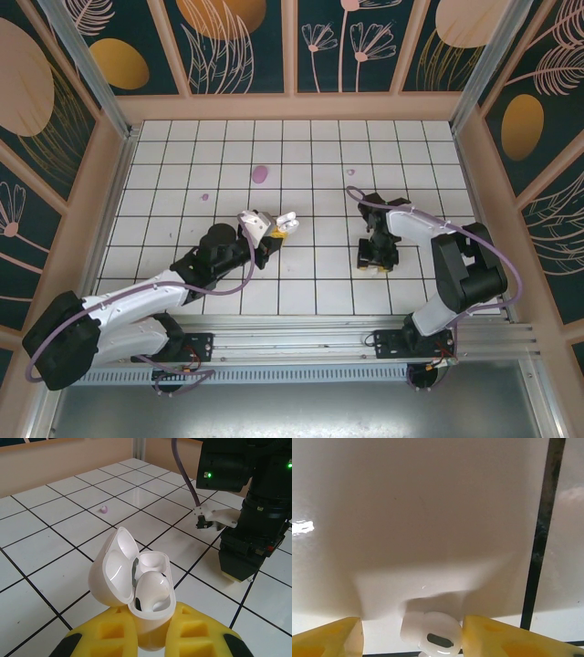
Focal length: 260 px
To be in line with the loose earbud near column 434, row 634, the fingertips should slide 7 millimeters to the right.
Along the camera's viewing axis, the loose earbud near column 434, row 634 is 87 millimeters out.
